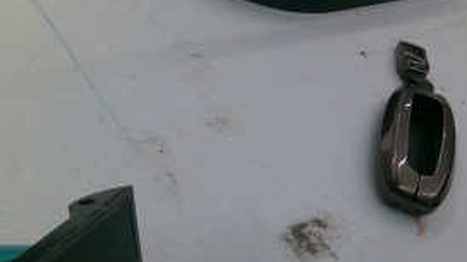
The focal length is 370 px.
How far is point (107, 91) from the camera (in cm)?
18.5
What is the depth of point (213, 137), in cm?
18.2
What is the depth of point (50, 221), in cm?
13.9
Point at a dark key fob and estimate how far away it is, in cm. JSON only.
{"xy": [418, 142], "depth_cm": 19.3}
